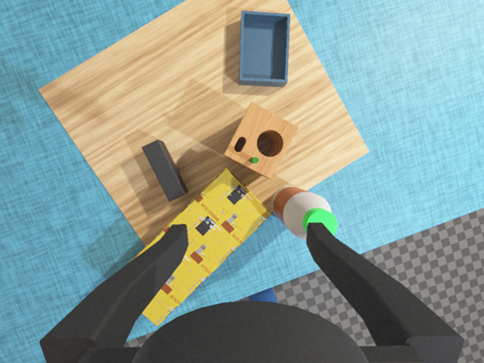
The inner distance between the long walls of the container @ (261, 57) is 56 mm.
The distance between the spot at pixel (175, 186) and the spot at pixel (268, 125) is 139 mm.
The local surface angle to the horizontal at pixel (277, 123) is 0°.
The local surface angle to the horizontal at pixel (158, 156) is 0°.
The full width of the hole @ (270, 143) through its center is 30 mm.
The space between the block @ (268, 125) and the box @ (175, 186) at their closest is 66 mm.
